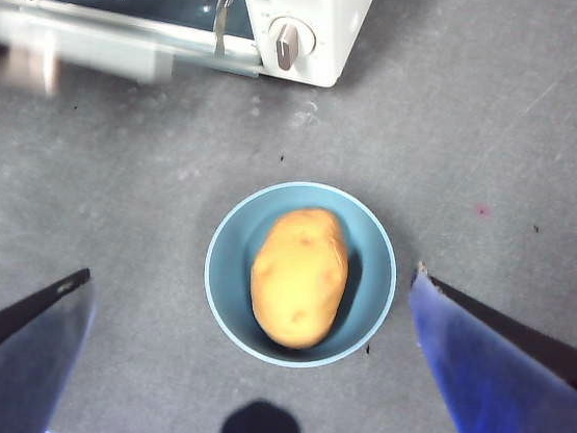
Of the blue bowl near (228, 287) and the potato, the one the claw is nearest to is the potato.
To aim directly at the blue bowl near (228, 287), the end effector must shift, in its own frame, down.
